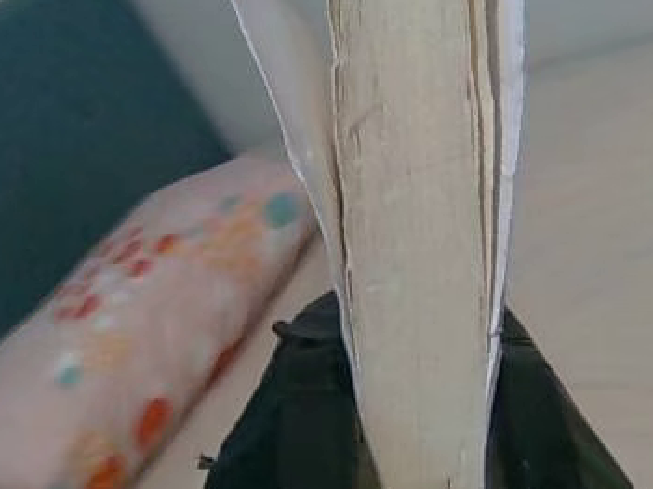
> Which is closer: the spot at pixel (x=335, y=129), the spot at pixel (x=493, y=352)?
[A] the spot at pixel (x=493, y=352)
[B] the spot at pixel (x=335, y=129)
[A]
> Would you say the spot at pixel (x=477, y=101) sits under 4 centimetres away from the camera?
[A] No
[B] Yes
[A]
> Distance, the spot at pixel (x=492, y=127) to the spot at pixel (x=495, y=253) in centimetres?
1.8 centimetres
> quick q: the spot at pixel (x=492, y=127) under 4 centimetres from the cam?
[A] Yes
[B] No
[B]
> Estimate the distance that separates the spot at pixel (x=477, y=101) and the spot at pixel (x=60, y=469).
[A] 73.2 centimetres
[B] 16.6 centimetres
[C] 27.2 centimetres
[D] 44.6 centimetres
[A]
